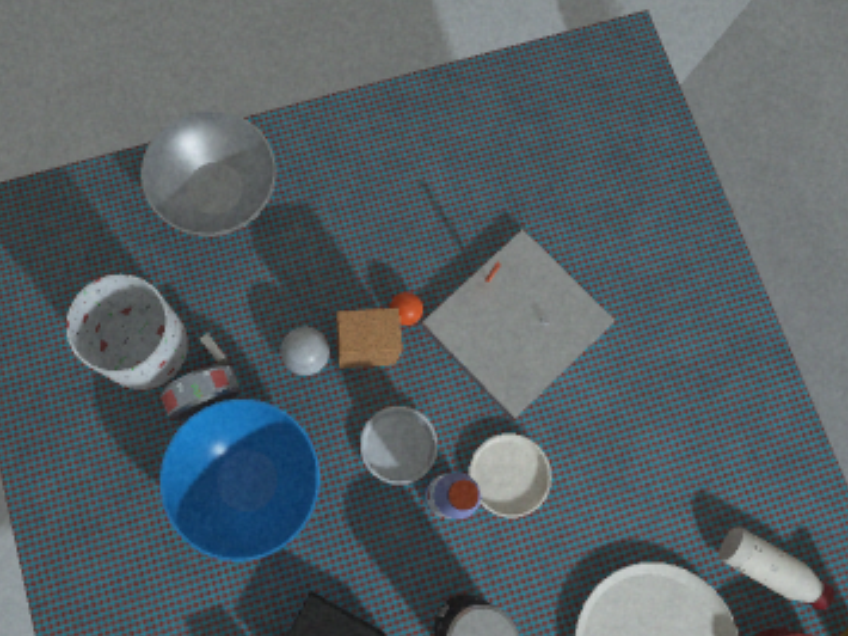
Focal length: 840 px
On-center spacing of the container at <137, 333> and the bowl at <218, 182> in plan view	21.5 cm
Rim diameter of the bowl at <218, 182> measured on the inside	15.3 cm
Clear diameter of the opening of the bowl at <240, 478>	16.4 cm
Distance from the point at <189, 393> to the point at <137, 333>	14.1 cm
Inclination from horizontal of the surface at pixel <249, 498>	2°
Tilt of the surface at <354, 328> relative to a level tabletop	0°
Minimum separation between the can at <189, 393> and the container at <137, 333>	1.8 cm
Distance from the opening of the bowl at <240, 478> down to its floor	8.0 cm
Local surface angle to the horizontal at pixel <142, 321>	0°
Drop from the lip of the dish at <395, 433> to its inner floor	1.3 cm
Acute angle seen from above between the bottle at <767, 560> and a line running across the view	29°
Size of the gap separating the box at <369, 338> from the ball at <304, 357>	1.1 cm
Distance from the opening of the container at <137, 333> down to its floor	12.2 cm
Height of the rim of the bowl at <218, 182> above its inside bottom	5.3 cm
